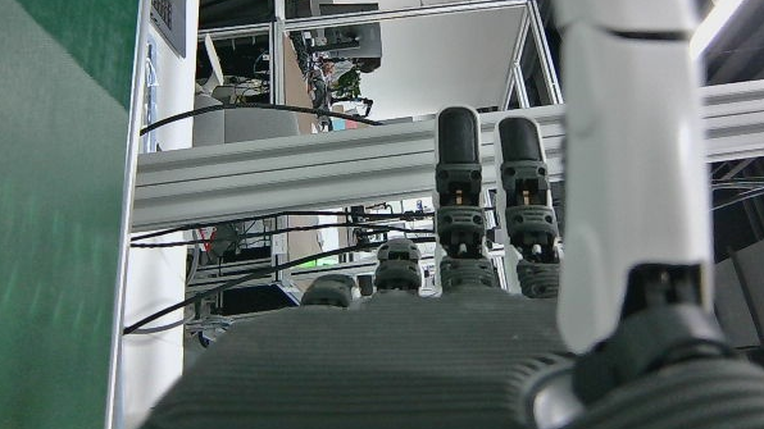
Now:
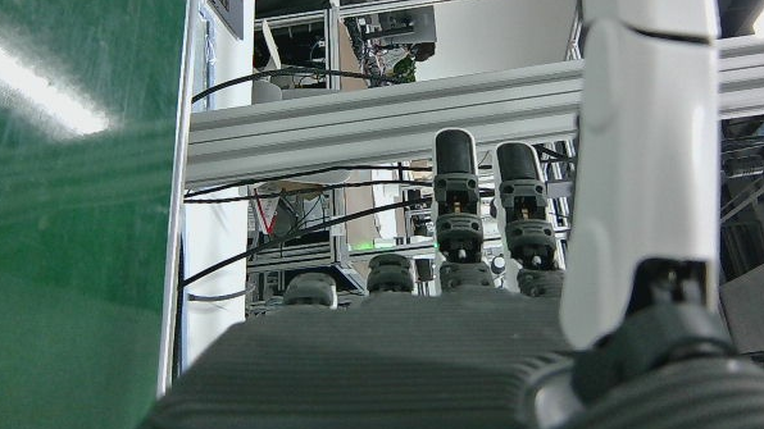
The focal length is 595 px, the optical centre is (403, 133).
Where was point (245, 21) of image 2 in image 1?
[188, 39]
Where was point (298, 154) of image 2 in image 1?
[248, 198]
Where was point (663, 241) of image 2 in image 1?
on the gripper
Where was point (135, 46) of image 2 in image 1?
[85, 107]
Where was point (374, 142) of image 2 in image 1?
[327, 187]
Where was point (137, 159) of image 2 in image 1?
[86, 225]
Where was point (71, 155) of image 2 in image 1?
[19, 235]
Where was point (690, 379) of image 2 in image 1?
on the gripper
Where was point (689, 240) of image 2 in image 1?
on the gripper
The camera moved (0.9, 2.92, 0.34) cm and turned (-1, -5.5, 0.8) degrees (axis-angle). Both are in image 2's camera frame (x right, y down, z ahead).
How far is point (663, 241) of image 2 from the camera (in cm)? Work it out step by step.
In image 1: it moves with the camera, so can't triangulate
Depth by eye ≈ 7.2 cm
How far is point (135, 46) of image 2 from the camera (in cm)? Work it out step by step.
In image 1: (85, 107)
Lens distortion: small
Corrected for the turn = (85, 107) rotated by (1, 5.5, -0.8) degrees = (154, 102)
Disparity in y = 102 − 46 = 56 px
Pixels from centre = 102 − 133 = -31 px
Depth = (focal length × move down − pixels from centre × move ahead) ÷ disparity = (595 × 2.92 − (-31) × 0.34) ÷ 56 = (1737.4 − (-10.54)) ÷ 56 = 1747.94 ÷ 56 = 31.2 cm
